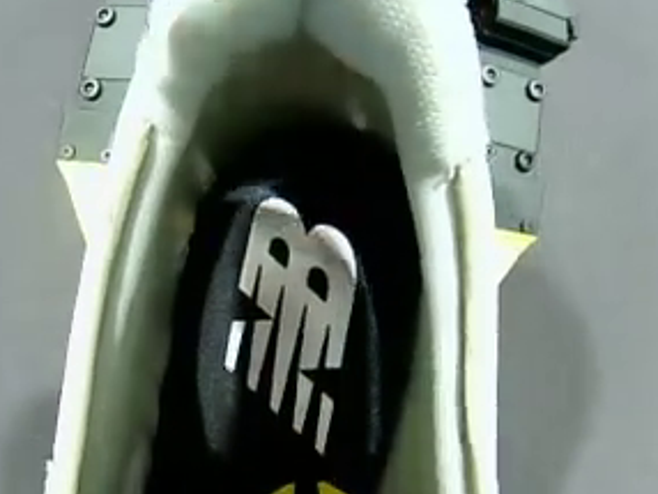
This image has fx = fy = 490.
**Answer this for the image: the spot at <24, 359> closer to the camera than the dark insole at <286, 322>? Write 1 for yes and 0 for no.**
0

